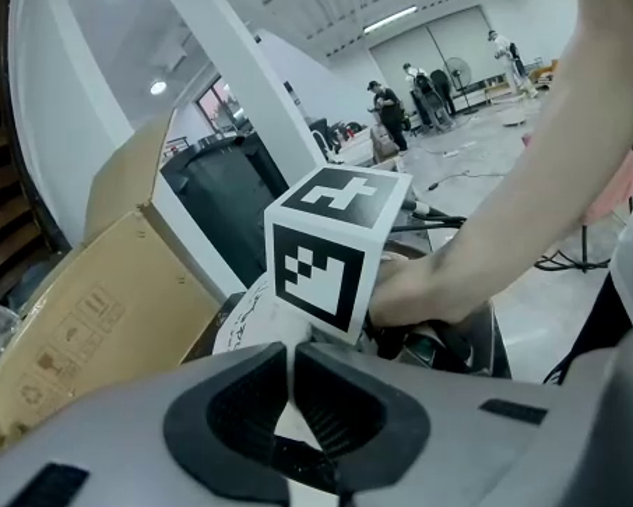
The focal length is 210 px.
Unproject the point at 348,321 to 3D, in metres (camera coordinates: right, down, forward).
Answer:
(0.017, 0.036, 0.108)

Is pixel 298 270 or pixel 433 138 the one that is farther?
pixel 433 138

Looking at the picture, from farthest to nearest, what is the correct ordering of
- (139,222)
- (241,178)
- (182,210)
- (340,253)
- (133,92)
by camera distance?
(133,92) → (241,178) → (182,210) → (139,222) → (340,253)

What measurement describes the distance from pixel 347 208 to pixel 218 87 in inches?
256.18

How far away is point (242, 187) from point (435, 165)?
2.77 metres

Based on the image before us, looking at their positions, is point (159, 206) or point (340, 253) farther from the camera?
point (159, 206)

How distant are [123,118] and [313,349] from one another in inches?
34.91

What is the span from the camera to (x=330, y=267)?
0.10 m

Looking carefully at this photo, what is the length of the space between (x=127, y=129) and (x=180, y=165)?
0.896 ft

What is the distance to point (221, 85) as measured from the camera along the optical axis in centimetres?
421.8

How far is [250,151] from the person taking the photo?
129.8cm

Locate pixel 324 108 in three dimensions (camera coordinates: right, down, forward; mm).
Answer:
(283, -3518, 4483)

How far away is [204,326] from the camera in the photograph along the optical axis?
416 millimetres

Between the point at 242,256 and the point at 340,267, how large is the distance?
895 mm

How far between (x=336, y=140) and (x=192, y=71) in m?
4.73

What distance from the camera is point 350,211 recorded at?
0.10m

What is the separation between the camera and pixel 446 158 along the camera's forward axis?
8.750 ft

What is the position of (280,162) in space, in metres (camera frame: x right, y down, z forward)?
(-0.222, -0.576, 1.245)

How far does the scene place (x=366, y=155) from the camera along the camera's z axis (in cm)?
151.9

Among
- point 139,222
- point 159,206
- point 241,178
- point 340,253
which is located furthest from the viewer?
point 241,178

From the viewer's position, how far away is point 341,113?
177.18 inches

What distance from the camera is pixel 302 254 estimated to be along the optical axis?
107 mm
